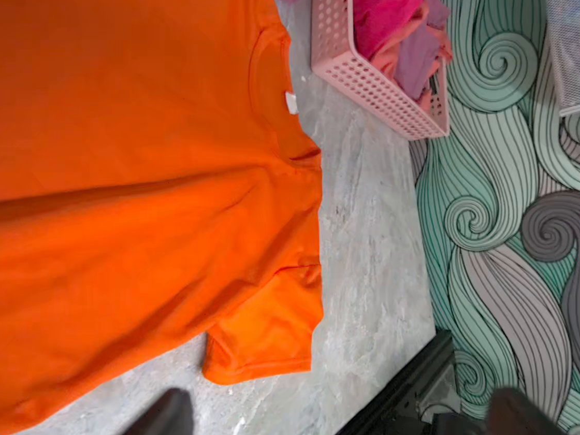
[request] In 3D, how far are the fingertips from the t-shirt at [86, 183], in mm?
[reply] 271
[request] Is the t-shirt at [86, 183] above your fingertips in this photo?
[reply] yes
